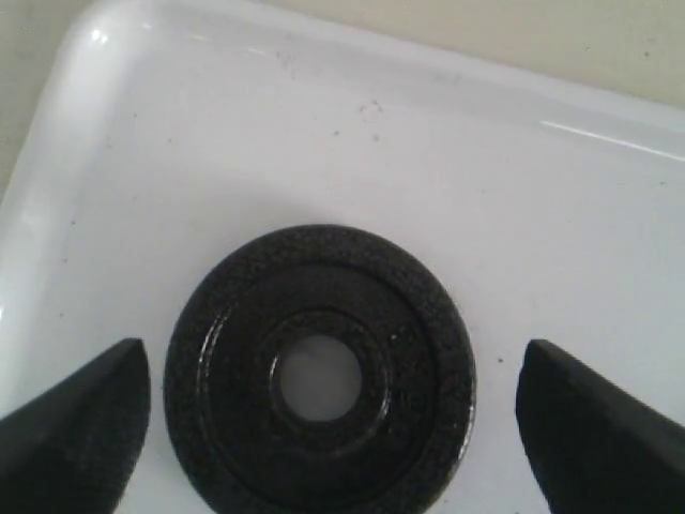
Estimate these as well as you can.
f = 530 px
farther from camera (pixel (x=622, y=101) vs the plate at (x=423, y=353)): pixel (x=622, y=101)
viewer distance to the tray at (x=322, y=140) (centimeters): 17.9
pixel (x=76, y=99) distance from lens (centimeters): 18.2
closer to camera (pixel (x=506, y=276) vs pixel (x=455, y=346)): pixel (x=455, y=346)
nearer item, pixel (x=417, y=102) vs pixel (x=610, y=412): pixel (x=610, y=412)
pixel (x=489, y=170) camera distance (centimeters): 17.6
